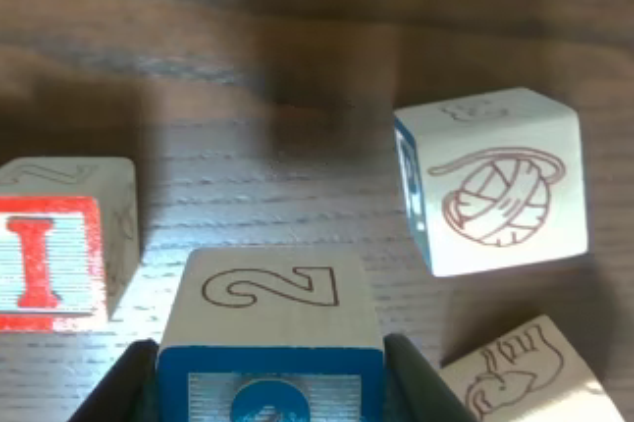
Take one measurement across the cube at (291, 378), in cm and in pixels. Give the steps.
Actual size ≈ 2.8 cm
Opposite edges: (157, 377), (381, 379)
Apparent size = √((381 − 157)² + (379 − 377)²) = 224 px
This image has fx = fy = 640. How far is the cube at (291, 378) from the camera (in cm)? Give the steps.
Distance = focal length × actual size ÷ apparent size = 640 × 2.8 ÷ 224 = 8.0 cm
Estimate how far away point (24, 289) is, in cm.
13.0
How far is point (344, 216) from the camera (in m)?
0.155
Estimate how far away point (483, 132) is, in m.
0.118
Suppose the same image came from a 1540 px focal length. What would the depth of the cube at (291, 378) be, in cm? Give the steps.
Distance = focal length × actual size ÷ apparent size = 1540 × 2.8 ÷ 224 = 19.2 cm
